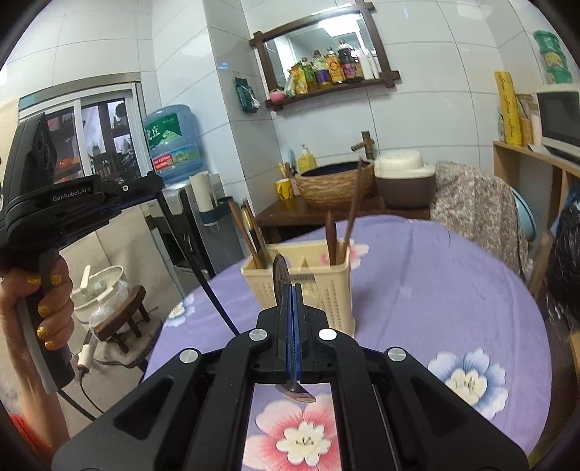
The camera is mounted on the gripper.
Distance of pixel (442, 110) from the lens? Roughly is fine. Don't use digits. eighty-two centimetres
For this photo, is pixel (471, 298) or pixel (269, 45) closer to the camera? pixel (471, 298)
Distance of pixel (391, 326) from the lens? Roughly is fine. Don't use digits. thirty-two centimetres
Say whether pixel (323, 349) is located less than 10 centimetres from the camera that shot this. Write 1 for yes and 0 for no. 1
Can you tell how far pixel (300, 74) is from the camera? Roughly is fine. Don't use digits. ninety-seven centimetres
